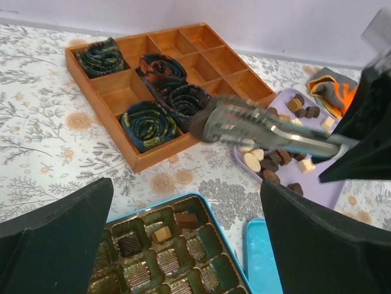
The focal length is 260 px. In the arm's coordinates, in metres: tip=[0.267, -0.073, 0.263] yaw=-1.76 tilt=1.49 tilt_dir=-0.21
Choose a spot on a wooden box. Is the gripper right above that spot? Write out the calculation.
Wooden box: pixel (120, 92)
Going straight down, the gripper lands at: (140, 266)
Gap right in the image ≈ -0.071 m
Gap up in the image ≈ 0.309 m
Image right, in the arm's axes = (cos(yaw), sin(yaw)) = (cos(-1.76), sin(-1.76)) = (-0.188, -0.982)
Image up, in the arm's axes = (-sin(yaw), cos(yaw)) = (0.982, -0.188)
Move = gap right × image right + gap up × image up = -0.071 × (-0.188, -0.982) + 0.309 × (0.982, -0.188) = (0.317, 0.012) m
Target = tip + move = (0.267, -0.073) + (0.317, 0.012) = (0.584, -0.061) m
Distance to move = √(0.317² + 0.012²) = 0.317 m
Lined up (within 0.02 m)? 0.317 ≥ 0.02, so no
